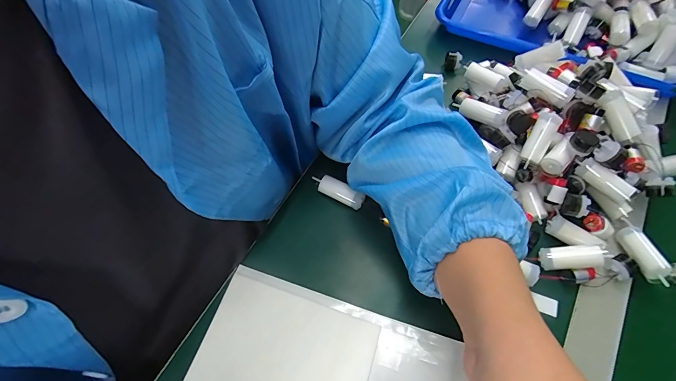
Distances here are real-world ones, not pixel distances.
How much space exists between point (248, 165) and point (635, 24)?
519 millimetres

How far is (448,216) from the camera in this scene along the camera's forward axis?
0.231m

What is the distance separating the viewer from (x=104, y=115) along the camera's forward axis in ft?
0.559

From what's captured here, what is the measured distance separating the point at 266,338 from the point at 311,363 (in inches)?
1.80

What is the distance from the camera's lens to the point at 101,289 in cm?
23.4

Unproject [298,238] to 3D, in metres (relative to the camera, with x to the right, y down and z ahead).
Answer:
(-0.041, 0.050, 0.362)

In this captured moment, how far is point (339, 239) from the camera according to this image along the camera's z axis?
0.358 m

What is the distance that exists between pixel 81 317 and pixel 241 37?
20.7 centimetres

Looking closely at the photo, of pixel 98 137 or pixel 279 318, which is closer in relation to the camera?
pixel 98 137

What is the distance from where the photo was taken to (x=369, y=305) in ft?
1.071

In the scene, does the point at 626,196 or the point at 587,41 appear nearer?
the point at 626,196

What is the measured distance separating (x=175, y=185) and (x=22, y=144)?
7.4 cm

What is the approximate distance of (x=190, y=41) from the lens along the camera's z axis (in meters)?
0.180

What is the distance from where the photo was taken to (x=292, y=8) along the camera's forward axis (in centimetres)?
21.4

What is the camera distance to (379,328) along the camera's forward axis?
1.032ft

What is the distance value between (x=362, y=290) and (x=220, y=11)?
256 millimetres

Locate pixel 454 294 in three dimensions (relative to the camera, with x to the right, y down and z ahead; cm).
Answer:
(7.9, 7.0, 23.5)

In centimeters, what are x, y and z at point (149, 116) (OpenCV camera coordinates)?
(-10.0, -3.9, 18.5)

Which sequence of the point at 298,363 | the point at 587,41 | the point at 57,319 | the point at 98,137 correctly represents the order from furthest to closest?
1. the point at 587,41
2. the point at 298,363
3. the point at 57,319
4. the point at 98,137

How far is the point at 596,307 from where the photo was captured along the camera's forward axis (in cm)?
33.2

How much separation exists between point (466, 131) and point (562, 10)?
31.3cm

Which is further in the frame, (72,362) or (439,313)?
(439,313)

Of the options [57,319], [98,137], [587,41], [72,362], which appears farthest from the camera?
[587,41]
